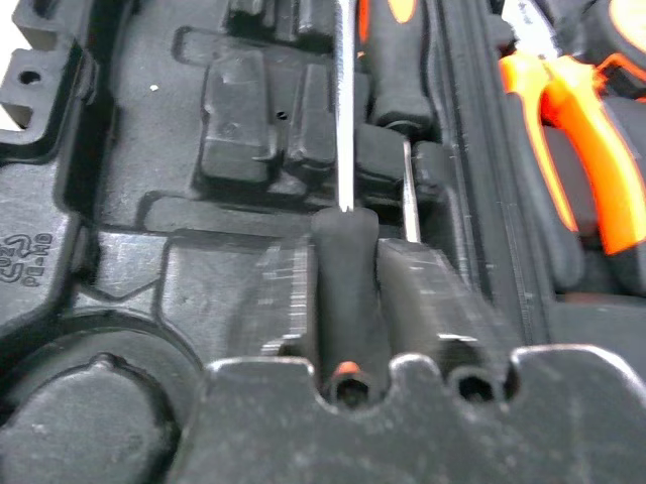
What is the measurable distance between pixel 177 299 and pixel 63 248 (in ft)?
0.10

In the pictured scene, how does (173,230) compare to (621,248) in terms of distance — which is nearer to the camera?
(173,230)

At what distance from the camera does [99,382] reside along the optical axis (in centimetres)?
8.9

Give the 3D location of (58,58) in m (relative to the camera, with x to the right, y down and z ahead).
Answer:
(-0.074, -0.050, 0.111)

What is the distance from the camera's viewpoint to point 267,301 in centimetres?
7.4

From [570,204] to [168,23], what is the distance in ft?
0.55

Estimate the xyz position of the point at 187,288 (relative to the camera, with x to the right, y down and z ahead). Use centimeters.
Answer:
(-3.3, 1.3, 10.0)

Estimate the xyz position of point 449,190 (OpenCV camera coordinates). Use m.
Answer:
(0.044, -0.016, 0.135)

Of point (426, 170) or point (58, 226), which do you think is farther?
point (426, 170)

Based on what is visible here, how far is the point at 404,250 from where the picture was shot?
3.96 inches

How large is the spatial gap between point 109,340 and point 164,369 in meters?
0.01

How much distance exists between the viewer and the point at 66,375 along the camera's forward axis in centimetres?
8.8

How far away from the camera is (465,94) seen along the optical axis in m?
0.15

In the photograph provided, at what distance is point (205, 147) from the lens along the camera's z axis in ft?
0.39

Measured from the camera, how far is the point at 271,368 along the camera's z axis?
57 mm

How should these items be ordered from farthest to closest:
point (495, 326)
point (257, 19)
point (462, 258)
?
point (257, 19)
point (462, 258)
point (495, 326)

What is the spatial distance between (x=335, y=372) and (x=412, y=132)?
9.2 centimetres

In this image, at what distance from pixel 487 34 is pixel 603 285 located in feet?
0.36

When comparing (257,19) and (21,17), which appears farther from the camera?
(257,19)

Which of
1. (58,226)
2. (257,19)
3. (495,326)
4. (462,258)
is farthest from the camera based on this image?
(257,19)

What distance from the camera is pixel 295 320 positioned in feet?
0.22

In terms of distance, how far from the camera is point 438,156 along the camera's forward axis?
0.14m

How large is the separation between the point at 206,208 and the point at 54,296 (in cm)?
4.8
